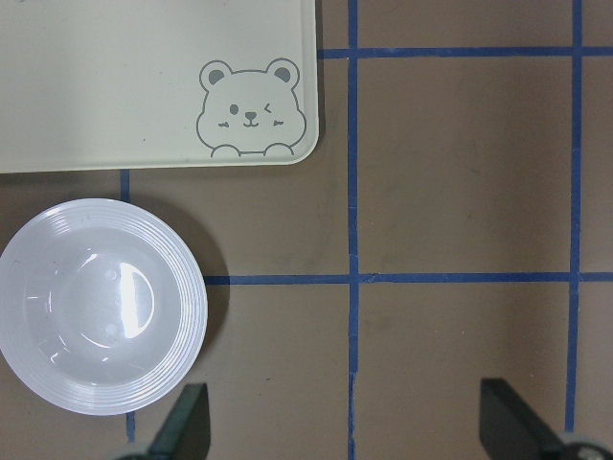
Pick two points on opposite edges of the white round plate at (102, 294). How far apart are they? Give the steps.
Physical span ≈ 22.5 cm
Opposite edges: (103, 199), (103, 414)
Span in pixels = 414 − 199 = 215 px
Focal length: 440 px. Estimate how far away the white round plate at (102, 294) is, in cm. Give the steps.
Distance = focal length × physical span ÷ span in pixels = 440 × 22.5 ÷ 215 = 46.0 cm
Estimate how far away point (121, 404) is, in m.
0.465
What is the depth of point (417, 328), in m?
0.483
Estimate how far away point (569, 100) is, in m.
0.468
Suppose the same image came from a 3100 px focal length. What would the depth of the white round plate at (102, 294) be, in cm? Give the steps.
Distance = focal length × physical span ÷ span in pixels = 3100 × 22.5 ÷ 215 = 324.4 cm
